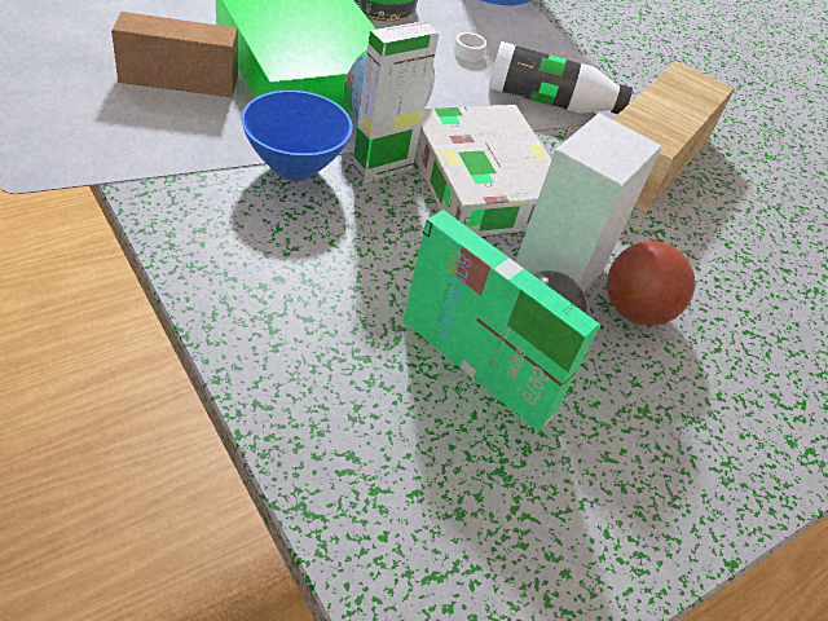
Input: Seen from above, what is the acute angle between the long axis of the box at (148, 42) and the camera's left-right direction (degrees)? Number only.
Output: 1
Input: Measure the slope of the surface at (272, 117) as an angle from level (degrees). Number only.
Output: 62
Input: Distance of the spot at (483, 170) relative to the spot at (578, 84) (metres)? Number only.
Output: 0.197
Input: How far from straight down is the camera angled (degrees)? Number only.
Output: 43
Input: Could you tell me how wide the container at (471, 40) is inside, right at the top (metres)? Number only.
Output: 0.029
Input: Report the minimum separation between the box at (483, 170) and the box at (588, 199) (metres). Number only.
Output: 0.009
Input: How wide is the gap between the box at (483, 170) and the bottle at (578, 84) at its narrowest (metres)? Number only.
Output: 0.063
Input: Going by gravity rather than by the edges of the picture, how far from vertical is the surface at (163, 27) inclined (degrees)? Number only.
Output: 90
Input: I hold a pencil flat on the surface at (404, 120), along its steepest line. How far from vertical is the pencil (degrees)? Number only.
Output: 0
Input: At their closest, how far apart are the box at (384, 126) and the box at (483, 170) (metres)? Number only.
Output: 0.006
